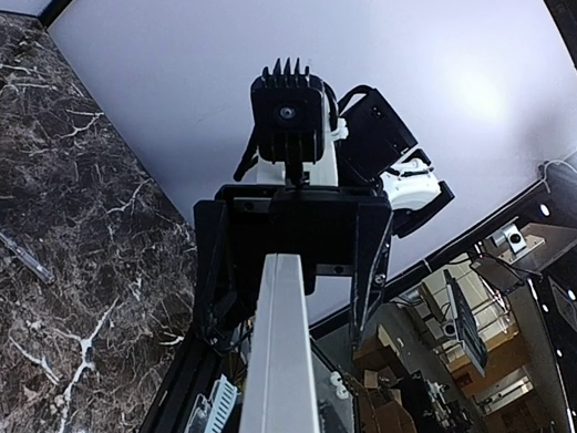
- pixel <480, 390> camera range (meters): 4.990
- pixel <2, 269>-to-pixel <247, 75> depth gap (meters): 0.409
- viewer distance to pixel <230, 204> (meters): 0.235
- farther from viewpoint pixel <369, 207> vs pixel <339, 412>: pixel <339, 412>
